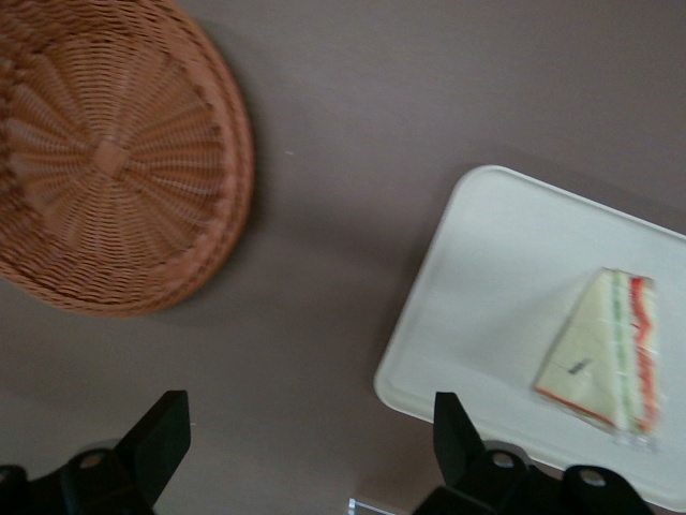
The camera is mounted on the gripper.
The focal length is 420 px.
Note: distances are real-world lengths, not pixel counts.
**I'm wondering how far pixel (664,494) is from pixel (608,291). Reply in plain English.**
Straight line: 24.5 centimetres.

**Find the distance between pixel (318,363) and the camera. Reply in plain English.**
Close to 44.7 centimetres.

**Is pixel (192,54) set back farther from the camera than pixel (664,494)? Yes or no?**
no

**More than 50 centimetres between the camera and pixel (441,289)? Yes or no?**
no

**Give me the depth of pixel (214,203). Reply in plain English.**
Depth: 39.4 centimetres.

